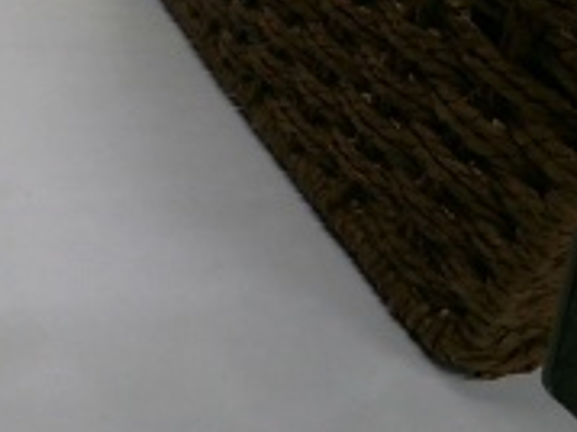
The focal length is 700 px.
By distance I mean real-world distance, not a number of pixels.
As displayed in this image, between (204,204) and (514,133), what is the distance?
0.092m

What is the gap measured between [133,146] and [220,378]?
96 millimetres

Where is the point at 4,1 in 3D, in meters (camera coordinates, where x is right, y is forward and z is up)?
(-0.124, 0.292, 0.095)

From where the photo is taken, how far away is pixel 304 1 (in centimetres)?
22.5

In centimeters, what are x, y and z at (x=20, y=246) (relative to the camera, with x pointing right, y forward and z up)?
(-7.5, 18.6, -0.8)

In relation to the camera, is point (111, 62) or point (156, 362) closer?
point (156, 362)

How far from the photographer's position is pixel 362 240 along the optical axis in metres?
0.211

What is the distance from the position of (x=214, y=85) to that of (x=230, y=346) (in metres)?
0.131

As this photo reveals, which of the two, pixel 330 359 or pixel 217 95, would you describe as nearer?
pixel 330 359

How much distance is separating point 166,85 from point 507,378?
156 mm

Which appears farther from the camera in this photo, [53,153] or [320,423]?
[53,153]

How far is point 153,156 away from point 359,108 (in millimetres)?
70

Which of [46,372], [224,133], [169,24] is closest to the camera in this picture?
[46,372]

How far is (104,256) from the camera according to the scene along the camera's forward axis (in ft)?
0.632

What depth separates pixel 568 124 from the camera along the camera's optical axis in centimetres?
16.2

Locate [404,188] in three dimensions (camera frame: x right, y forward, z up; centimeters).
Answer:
(2.9, 19.6, 0.7)

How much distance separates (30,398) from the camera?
0.152m

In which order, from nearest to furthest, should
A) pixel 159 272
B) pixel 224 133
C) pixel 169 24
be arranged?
1. pixel 159 272
2. pixel 224 133
3. pixel 169 24

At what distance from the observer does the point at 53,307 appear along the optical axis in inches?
6.83

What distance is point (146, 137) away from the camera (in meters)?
0.240

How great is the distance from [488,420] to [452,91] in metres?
0.081

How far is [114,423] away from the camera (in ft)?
0.503

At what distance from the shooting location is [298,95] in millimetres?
233
